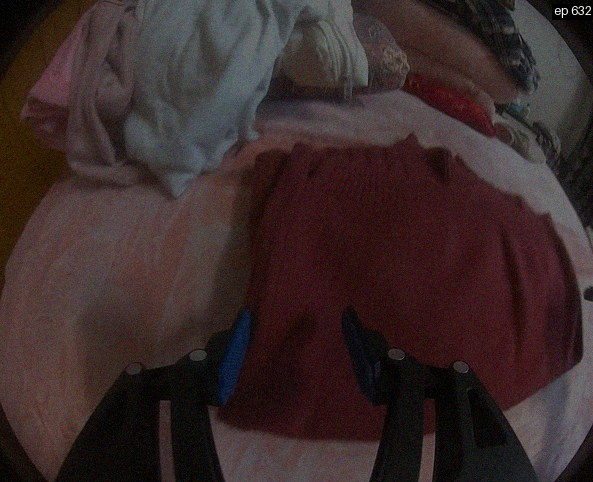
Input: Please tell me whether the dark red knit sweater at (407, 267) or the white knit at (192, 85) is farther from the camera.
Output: white knit
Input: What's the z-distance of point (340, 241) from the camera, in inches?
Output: 6.7
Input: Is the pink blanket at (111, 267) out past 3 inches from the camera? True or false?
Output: true
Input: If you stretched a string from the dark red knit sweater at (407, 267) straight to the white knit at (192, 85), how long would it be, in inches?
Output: 10.9
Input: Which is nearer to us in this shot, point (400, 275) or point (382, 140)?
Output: point (400, 275)
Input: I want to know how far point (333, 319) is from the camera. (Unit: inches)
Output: 5.5
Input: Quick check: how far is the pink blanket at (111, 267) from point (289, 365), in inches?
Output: 8.3
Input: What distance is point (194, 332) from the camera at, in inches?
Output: 6.3
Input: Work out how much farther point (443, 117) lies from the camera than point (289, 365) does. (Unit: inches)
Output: 10.7
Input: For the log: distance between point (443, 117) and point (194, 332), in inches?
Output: 25.1
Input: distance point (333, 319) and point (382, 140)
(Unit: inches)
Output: 11.0
